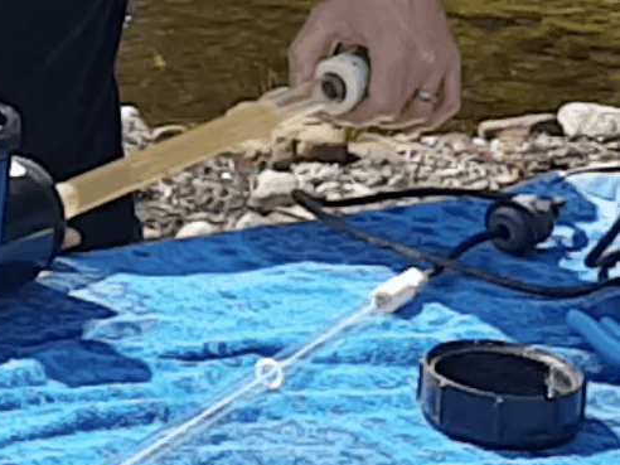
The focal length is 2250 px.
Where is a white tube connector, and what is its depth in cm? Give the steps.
Position in the image: (398, 290)
Endpoints: (373, 306), (427, 272)
Apparent size = √((427 - 373)² + (306 - 272)²) = 64 px
Physical size ≈ 3.7 cm
Depth = focal length × physical size / apparent size = 2250 × 3.7 / 64 = 130.1 cm
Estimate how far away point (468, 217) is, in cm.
145.3
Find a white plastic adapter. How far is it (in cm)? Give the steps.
Position in the image: (349, 78)
Endpoints: (334, 115), (350, 53)
Apparent size = √((350 - 334)² + (115 - 53)²) = 64 px
Physical size ≈ 3.7 cm
Depth = focal length × physical size / apparent size = 2250 × 3.7 / 64 = 130.1 cm
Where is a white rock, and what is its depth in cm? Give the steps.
Position in the image: (272, 190)
Endpoints: (248, 203), (295, 178)
Apparent size = √((295 - 248)² + (203 - 178)²) = 53 px
Physical size ≈ 4.8 cm
Depth = focal length × physical size / apparent size = 2250 × 4.8 / 53 = 203.8 cm
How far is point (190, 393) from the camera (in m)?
1.173
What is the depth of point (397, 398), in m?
1.178
